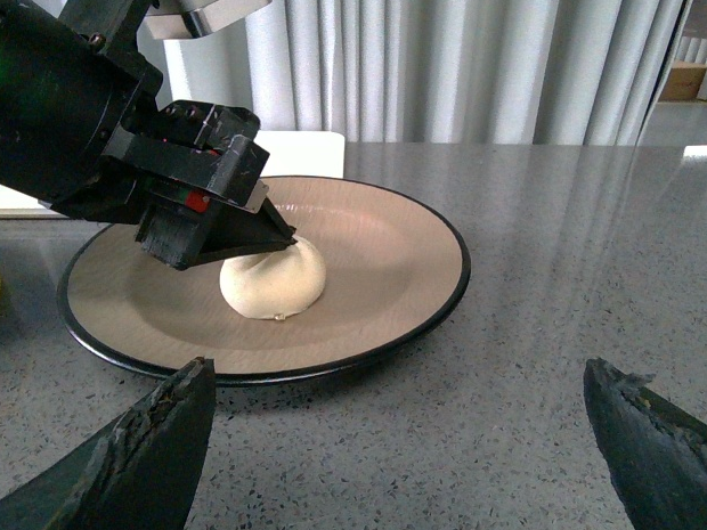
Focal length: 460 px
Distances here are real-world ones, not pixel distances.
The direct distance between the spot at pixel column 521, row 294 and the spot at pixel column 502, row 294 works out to 1.4 centimetres.
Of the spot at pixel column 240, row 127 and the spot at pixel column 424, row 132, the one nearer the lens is the spot at pixel column 240, row 127.
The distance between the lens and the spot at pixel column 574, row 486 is 18.6 centimetres.
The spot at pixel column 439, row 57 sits 61.0 centimetres from the camera.
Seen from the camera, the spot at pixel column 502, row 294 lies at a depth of 31.4 centimetres.
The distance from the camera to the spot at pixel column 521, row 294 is 31.4 centimetres.
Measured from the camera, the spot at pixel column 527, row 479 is 18.9 centimetres away.
